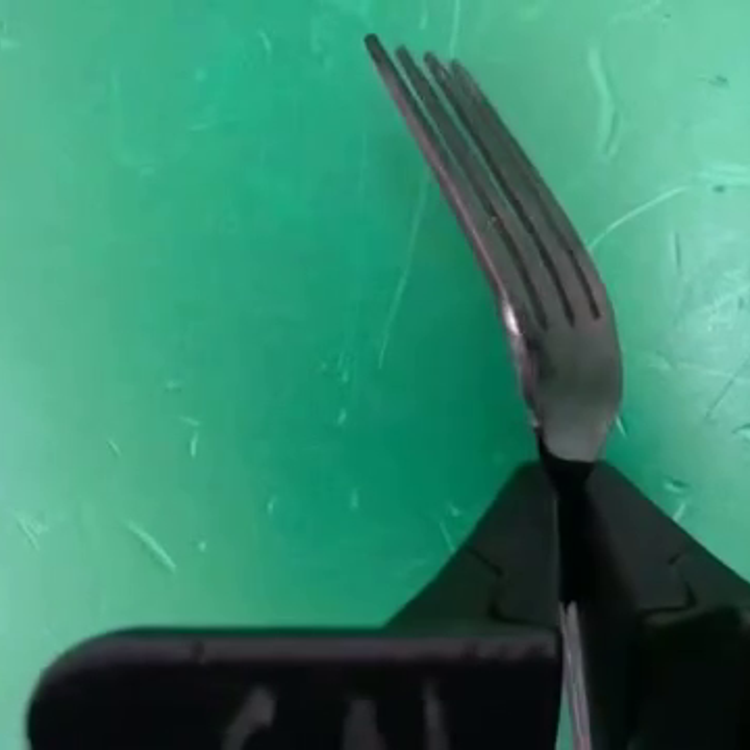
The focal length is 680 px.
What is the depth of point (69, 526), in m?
0.116
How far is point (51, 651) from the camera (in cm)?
11.9
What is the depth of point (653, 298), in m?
0.105
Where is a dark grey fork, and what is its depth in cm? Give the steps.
Location: (536, 246)
Opposite edges: (437, 58), (605, 440)
Apparent size = √((605 − 437)² + (440 − 58)²) = 417 px
True size ≈ 6.4 cm
Distance from the camera = focal length × true size / apparent size = 680 × 6.4 / 417 = 10.4 cm
